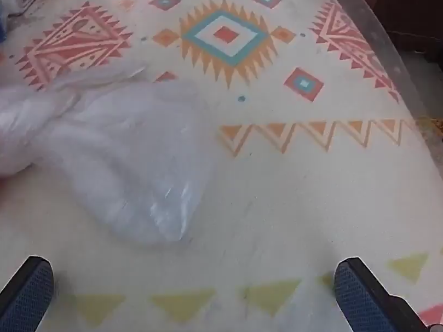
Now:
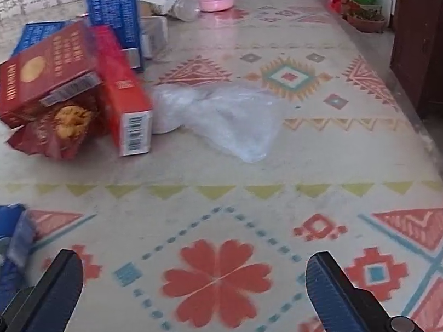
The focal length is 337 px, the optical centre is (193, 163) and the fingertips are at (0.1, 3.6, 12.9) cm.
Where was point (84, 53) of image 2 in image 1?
out of view
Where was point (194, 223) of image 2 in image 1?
out of view
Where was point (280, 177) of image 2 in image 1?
[211, 270]
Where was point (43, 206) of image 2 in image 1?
out of view
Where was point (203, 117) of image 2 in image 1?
[62, 156]
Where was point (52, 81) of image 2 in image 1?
out of view
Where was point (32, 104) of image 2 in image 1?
out of view
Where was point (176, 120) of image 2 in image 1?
[21, 159]
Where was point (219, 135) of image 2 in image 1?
[91, 191]
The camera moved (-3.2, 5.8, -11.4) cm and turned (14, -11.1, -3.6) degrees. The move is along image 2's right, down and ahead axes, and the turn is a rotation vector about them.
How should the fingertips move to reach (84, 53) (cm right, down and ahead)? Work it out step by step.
Match in image 1: out of view, so can't triangulate
Depth: about 22.4 cm
Right of the camera: about -7.8 cm
Down from the camera: about -7.9 cm
Offset = (right, down, depth) - fingertips = (-7.8, -7.9, 22.4) - (0.1, 3.6, 12.9) = (-7.9, -11.5, 9.5) cm
Would the fingertips close on that exact spot? no
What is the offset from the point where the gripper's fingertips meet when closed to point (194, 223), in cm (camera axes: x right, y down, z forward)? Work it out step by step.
Match in image 1: out of view, so can't triangulate
Depth: about 19.5 cm
Right of the camera = (x - centre x) * depth / focal length = (194 - 193) * 19.5 / 337 = 0.1 cm
Down from the camera = (y - centre y) * depth / focal length = (223 - 163) * 19.5 / 337 = 3.5 cm
Offset = (right, down, depth) - fingertips = (0.1, 3.5, 19.5) - (0.1, 3.6, 12.9) = (0.0, -0.1, 6.6) cm
Would the fingertips close on that exact spot? no
